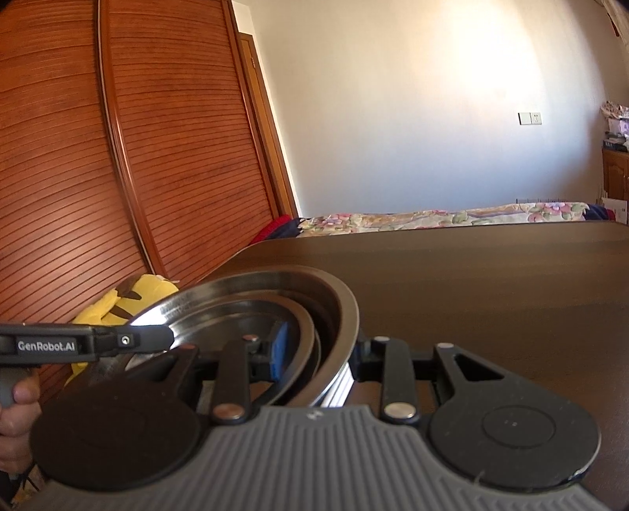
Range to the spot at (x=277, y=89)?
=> Maybe 215.0 cm.
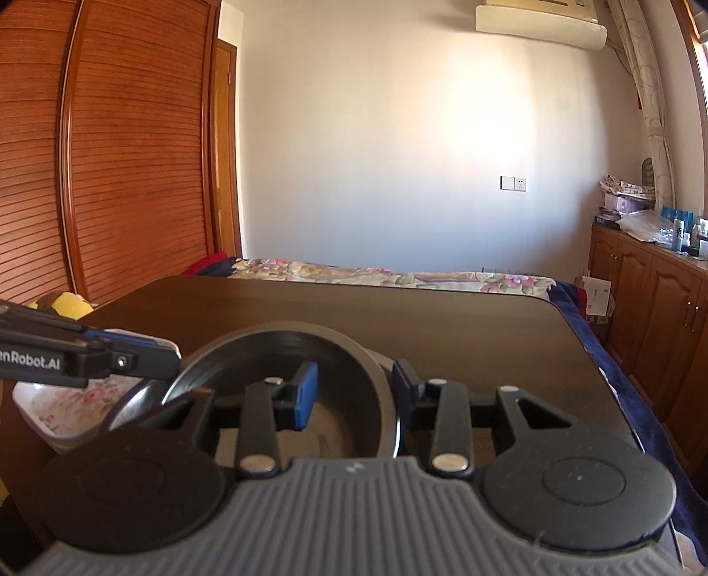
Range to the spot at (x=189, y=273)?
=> Maybe 121.2 cm.
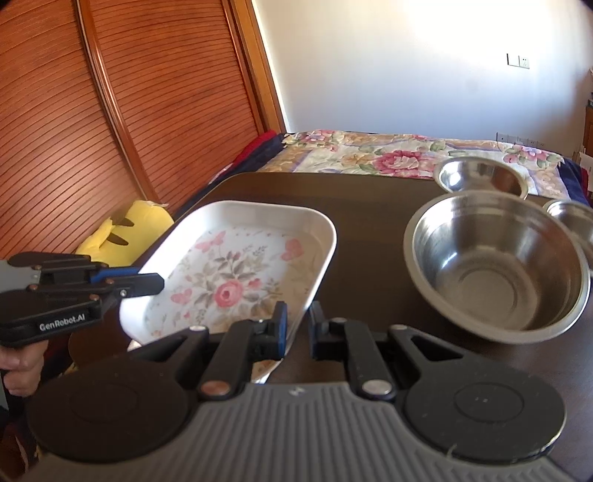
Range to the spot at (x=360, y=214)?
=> Maybe 35.1 cm.
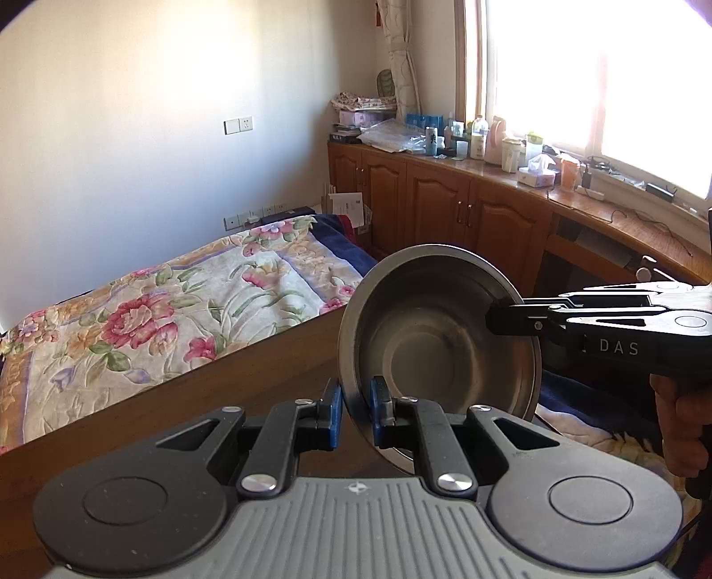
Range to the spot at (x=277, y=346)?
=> Maybe 39.5 cm.
